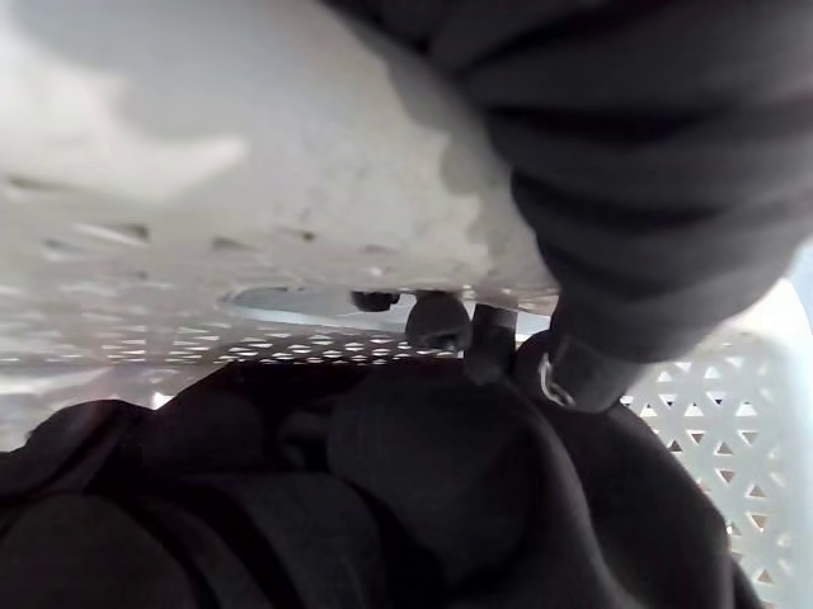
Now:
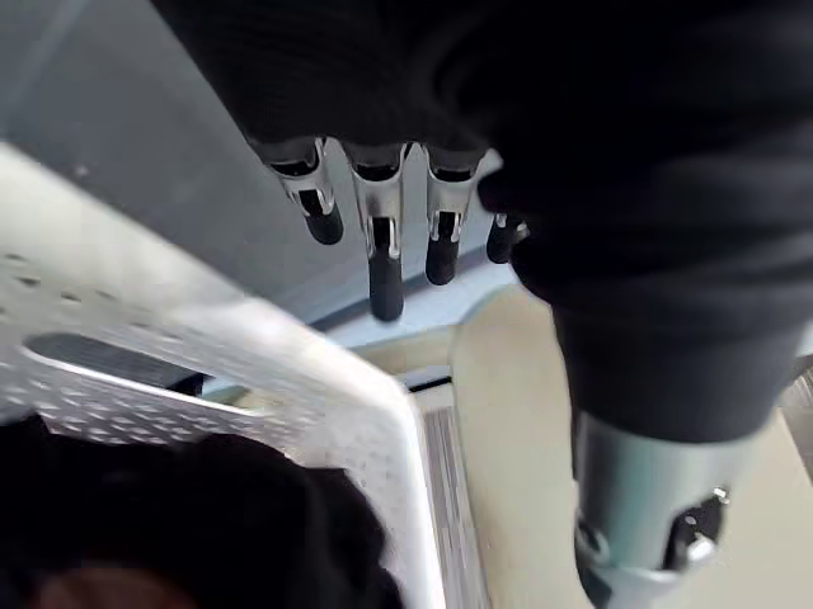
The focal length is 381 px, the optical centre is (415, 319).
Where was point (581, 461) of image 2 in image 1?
on the gripper
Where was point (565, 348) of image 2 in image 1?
on the gripper
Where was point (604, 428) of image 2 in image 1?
on the gripper
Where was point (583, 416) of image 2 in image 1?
on the gripper
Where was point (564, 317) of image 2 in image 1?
on the gripper
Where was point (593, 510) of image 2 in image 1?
on the gripper
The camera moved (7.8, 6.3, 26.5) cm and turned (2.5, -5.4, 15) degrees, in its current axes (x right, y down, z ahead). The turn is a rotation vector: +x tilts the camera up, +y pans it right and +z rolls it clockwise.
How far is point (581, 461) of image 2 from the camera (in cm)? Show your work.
In image 1: it moves with the camera, so can't triangulate
Depth by eye: about 7.8 cm
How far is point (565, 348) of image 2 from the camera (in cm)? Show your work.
In image 1: it moves with the camera, so can't triangulate
Depth by eye: about 7.4 cm
